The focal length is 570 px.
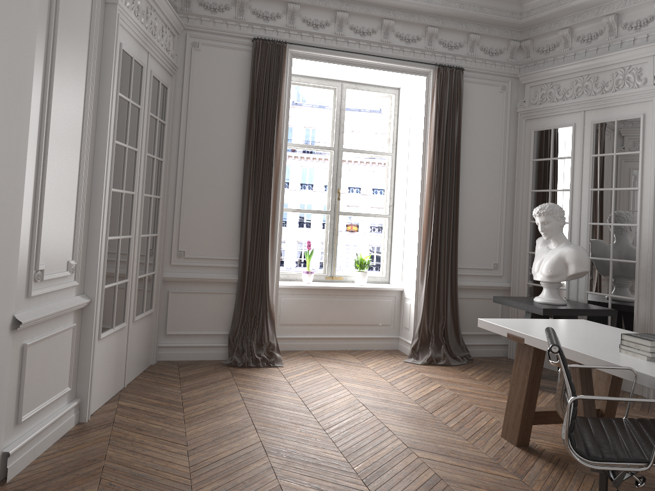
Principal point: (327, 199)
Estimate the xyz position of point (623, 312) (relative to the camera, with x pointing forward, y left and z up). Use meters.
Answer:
(5.17, -2.71, -1.04)

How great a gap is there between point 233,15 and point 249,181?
5.37ft

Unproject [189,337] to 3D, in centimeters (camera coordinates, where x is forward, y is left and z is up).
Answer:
(535, 131, -131)

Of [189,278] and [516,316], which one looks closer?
[189,278]

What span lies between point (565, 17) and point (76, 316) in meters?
5.34

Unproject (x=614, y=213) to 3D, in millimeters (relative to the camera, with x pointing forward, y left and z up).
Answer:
(5314, -2697, -134)

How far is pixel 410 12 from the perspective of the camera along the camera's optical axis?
5956mm

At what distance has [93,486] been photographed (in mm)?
2780

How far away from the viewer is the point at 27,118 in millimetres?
2820

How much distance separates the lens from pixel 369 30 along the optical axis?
5.89 m

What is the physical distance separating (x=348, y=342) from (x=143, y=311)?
2.34m

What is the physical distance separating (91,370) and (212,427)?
865 millimetres

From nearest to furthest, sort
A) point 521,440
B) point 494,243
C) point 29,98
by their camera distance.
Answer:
point 29,98
point 521,440
point 494,243

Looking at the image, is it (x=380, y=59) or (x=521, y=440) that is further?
(x=380, y=59)

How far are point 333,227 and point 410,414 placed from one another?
270 centimetres

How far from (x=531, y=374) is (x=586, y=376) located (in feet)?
1.17

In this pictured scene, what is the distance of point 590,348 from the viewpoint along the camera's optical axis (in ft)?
10.3

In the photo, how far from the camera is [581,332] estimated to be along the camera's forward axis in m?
3.65

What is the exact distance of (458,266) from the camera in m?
6.16

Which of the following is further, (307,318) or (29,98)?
(307,318)

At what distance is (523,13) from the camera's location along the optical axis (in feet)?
20.0

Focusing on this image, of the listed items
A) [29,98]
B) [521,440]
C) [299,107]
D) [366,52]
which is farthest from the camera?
[299,107]

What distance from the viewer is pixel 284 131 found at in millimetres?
5611
